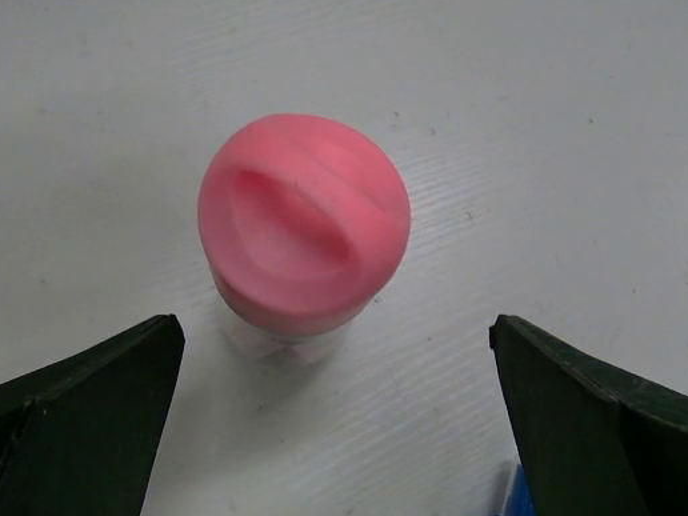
**What depth would a depth sensor at the camera report for the spot at pixel (451,160)? Roughly is fine. Answer in a sentence.**
I'd say 241 mm.

**Estimate the camera's range to the spot at pixel (642,240). Roughly is fine. Answer in a sentence.**
It's about 246 mm away.

**How much more remote from the camera is the spot at pixel (456,204) than the spot at pixel (316,328)? Roughly is fine. Tell me briefly.**
Estimated 127 mm.

**Would the spot at pixel (351,8) be more than 500 mm from the camera in this shot?**
No.

**What's the depth of the spot at pixel (208,515) in this frame? Roughly is fine. Tell me briefly.**
Roughly 191 mm from the viewpoint.

**How far is the spot at pixel (451,160) from the spot at pixel (642,240)? Roughly is fine. Tell me briefly.**
roughly 100 mm

